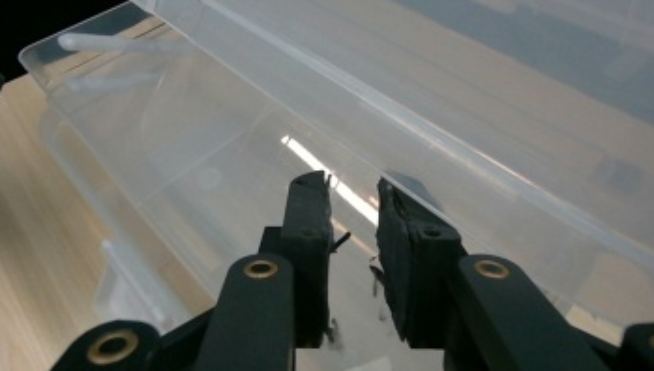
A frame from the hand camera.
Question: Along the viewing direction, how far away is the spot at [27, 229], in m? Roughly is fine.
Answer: ~0.34 m

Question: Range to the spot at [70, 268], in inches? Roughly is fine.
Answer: ~12 in

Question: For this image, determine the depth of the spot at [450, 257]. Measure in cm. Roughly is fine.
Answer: ~8 cm

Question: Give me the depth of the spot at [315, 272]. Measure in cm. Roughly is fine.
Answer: ~8 cm

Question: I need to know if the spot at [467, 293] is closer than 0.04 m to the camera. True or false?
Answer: false

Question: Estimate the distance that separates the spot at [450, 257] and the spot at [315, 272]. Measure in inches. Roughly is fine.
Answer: ~1 in

